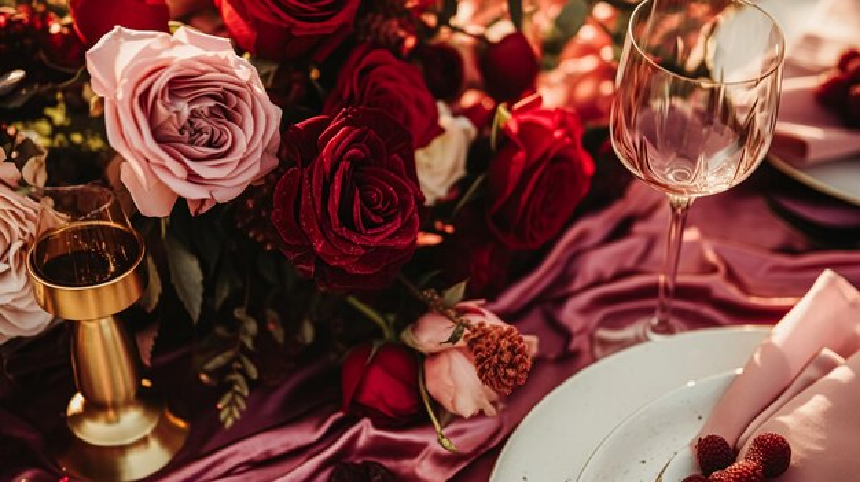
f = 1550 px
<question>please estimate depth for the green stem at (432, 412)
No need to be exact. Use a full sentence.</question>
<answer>From the viewpoint of this photo, the green stem at (432, 412) is 75 centimetres away.</answer>
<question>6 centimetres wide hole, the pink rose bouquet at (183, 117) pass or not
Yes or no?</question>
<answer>no</answer>
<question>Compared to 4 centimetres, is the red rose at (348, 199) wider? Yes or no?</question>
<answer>yes</answer>
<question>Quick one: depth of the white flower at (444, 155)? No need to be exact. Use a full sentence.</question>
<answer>Along the camera's viewing axis, the white flower at (444, 155) is 82 centimetres out.</answer>
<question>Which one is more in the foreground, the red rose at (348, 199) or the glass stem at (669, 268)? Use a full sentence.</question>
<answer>When the red rose at (348, 199) and the glass stem at (669, 268) are compared by distance to the camera, the closer is the red rose.</answer>
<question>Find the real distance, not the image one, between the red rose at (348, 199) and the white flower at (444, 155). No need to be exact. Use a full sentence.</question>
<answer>A string stretched from the red rose at (348, 199) to the white flower at (444, 155) would measure 13 centimetres.</answer>
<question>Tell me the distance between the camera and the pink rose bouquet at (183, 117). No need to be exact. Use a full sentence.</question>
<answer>The pink rose bouquet at (183, 117) is at a depth of 68 centimetres.</answer>
